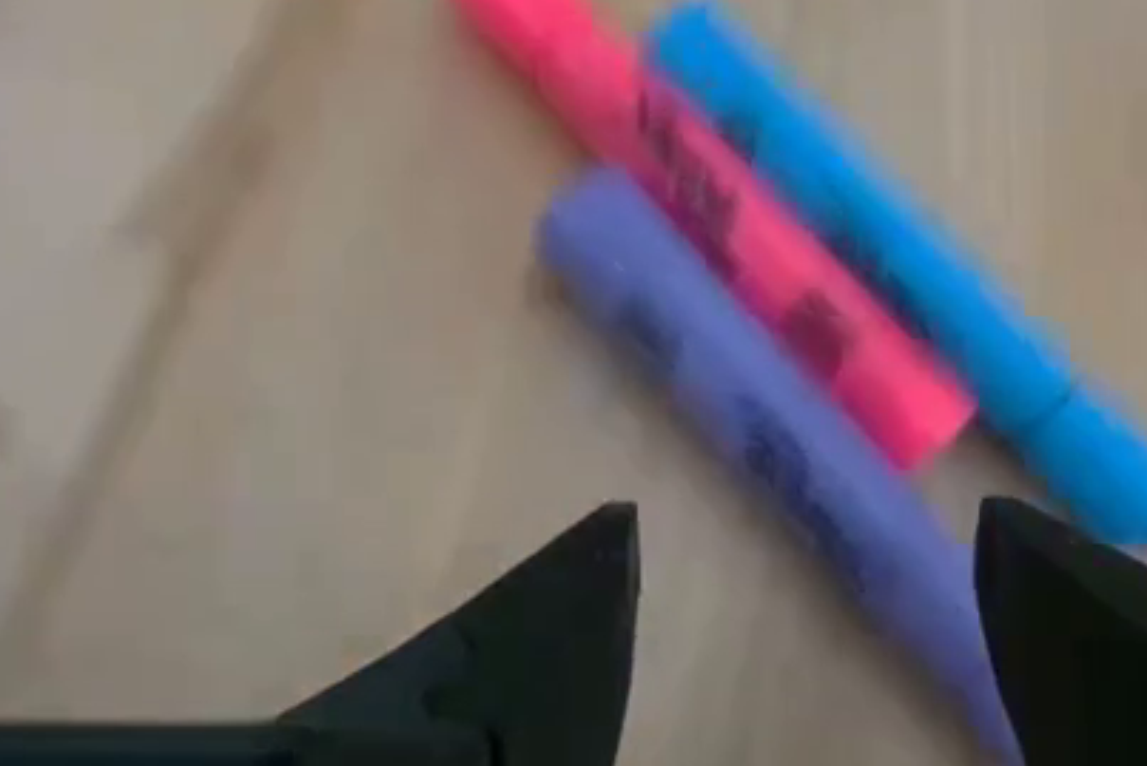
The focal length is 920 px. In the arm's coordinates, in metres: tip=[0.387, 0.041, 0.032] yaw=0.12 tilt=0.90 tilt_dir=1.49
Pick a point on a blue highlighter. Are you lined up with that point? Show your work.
Blue highlighter: pixel (917, 274)
Spot straight below the gripper: (727, 605)
Error right in the image ≈ 0.027 m
Error up in the image ≈ 0.052 m
Image right, in the arm's axes = (cos(yaw), sin(yaw)) = (cos(0.12), sin(0.12)) = (0.993, 0.120)
Image up, in the arm's axes = (-sin(yaw), cos(yaw)) = (-0.120, 0.993)
Move = error right × image right + error up × image up = 0.027 × (0.993, 0.120) + 0.052 × (-0.120, 0.993) = (0.021, 0.055) m
Goal = tip + move = (0.387, 0.041) + (0.021, 0.055) = (0.408, 0.096) m
Distance to move = √(0.021² + 0.055²) = 0.059 m
Lined up (within 0.02 m)? 0.059 ≥ 0.02, so no
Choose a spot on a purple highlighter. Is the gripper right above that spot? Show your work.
Purple highlighter: pixel (764, 457)
Spot straight below the gripper: (727, 605)
Error right in the image ≈ 0.001 m
Error up in the image ≈ 0.018 m
Image right, in the arm's axes = (cos(yaw), sin(yaw)) = (cos(0.12), sin(0.12)) = (0.993, 0.120)
Image up, in the arm's axes = (-sin(yaw), cos(yaw)) = (-0.120, 0.993)
Move = error right × image right + error up × image up = 0.001 × (0.993, 0.120) + 0.018 × (-0.120, 0.993) = (-0.001, 0.018) m
Goal = tip + move = (0.387, 0.041) + (-0.001, 0.018) = (0.386, 0.059) m
Distance to move = √((-0.001)² + 0.018²) = 0.018 m
Lined up (within 0.02 m)? 0.018 < 0.02, so yes
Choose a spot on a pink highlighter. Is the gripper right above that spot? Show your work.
Pink highlighter: pixel (707, 186)
Spot straight below the gripper: (727, 605)
Error right in the image ≈ -0.009 m
Error up in the image ≈ 0.060 m
Image right, in the arm's axes = (cos(yaw), sin(yaw)) = (cos(0.12), sin(0.12)) = (0.993, 0.120)
Image up, in the arm's axes = (-sin(yaw), cos(yaw)) = (-0.120, 0.993)
Move = error right × image right + error up × image up = -0.009 × (0.993, 0.120) + 0.060 × (-0.120, 0.993) = (-0.016, 0.058) m
Goal = tip + move = (0.387, 0.041) + (-0.016, 0.058) = (0.371, 0.099) m
Distance to move = √((-0.016)² + 0.058²) = 0.060 m
Lined up (within 0.02 m)? 0.060 ≥ 0.02, so no
